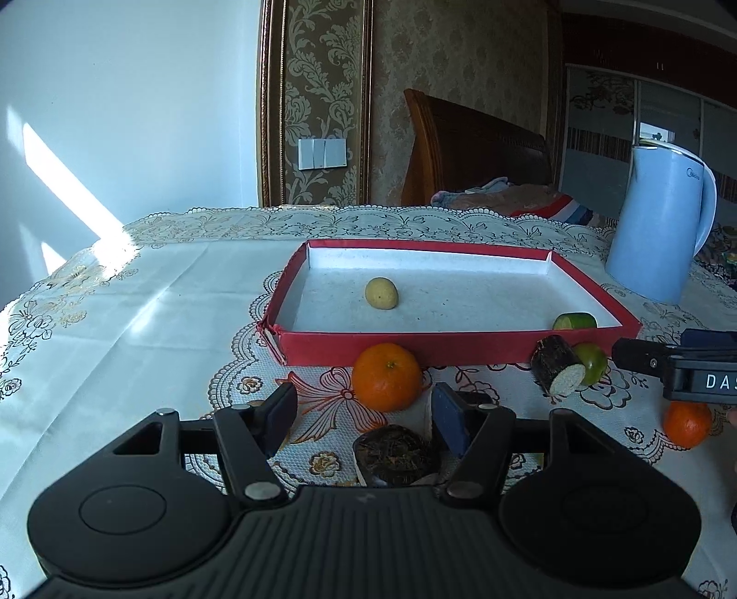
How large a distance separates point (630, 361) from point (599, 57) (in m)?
4.017

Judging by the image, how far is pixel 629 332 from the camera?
9.61 inches

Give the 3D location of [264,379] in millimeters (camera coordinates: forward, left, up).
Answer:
(230, 70, -51)

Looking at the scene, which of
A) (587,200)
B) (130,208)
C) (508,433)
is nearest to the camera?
(508,433)

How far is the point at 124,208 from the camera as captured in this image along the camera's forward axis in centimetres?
67.9

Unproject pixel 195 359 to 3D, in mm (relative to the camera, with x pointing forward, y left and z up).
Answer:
(242, 130, -41)

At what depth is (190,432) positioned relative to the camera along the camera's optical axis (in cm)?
8.6

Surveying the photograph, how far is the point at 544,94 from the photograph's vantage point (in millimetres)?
2148

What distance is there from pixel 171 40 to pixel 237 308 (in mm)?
781

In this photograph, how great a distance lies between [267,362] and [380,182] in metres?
1.111

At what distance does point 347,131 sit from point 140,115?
0.618 meters

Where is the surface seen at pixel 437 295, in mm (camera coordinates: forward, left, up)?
(348, -74, 12)

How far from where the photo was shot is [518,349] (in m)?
0.242

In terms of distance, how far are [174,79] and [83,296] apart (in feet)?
2.058

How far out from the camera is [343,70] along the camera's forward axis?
876mm

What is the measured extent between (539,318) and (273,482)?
31.8 cm

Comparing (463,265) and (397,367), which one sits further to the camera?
(463,265)

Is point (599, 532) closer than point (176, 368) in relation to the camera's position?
Yes

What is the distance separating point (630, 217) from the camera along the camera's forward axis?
1.286 ft

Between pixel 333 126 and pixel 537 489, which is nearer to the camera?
pixel 537 489

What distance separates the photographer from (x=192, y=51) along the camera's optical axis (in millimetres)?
599

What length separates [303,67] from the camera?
2.564 feet

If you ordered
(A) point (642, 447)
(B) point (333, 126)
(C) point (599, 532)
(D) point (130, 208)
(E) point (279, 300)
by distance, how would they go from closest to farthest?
(C) point (599, 532)
(A) point (642, 447)
(E) point (279, 300)
(D) point (130, 208)
(B) point (333, 126)
